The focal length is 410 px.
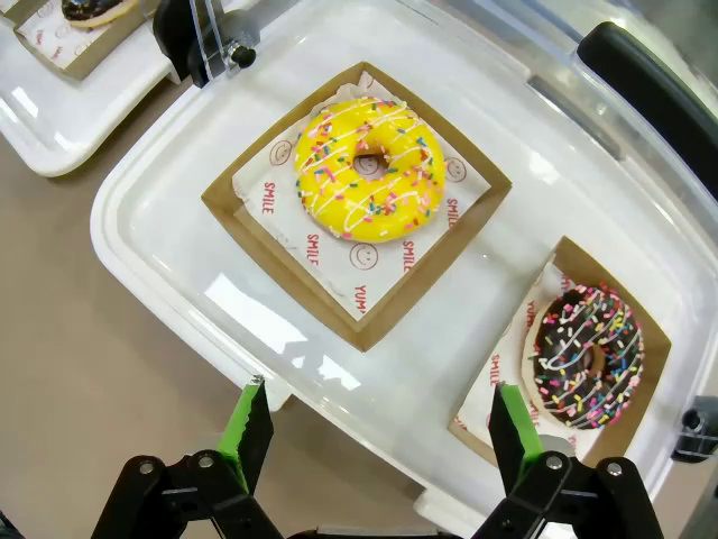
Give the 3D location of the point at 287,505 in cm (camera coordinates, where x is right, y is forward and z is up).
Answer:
(-4.6, 22.6, -14.3)

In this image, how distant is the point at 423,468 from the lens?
0.229 metres

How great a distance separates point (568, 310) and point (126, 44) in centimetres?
38.9

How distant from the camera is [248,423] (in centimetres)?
12.4

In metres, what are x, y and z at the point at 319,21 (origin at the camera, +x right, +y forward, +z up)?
(-0.032, 0.274, 0.203)

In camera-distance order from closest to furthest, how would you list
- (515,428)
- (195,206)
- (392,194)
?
1. (515,428)
2. (392,194)
3. (195,206)

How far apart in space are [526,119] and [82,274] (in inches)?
13.68

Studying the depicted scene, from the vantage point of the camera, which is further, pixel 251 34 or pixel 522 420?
pixel 251 34

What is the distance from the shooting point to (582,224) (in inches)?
10.72

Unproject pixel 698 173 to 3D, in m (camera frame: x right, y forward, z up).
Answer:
(0.087, 0.076, 0.027)

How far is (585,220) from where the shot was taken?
10.74 inches

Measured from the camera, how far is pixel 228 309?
0.236 metres

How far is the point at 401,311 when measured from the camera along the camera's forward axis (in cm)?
22.7

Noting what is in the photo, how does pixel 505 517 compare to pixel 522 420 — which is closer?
pixel 505 517

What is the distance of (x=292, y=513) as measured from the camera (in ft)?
0.741

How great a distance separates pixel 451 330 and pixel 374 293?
0.054m

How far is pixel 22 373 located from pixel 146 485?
231 millimetres

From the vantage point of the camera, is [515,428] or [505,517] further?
[515,428]

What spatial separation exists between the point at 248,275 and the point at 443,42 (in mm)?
238

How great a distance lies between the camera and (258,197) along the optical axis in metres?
0.248

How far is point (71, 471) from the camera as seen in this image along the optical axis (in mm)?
211

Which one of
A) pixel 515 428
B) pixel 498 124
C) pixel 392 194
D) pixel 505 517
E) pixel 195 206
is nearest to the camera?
pixel 505 517

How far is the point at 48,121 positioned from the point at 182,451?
0.906 ft
